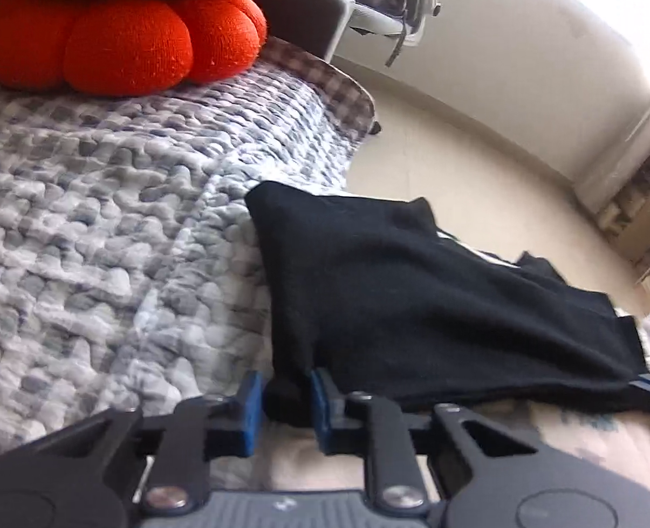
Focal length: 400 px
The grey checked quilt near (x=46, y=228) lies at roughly 207 mm from the camera.
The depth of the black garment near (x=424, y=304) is 225 mm.
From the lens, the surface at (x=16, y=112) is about 273 mm away.
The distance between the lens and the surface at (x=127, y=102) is 336 mm.
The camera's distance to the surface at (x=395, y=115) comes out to 1810 mm.
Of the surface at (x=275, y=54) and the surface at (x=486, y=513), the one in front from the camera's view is the surface at (x=486, y=513).
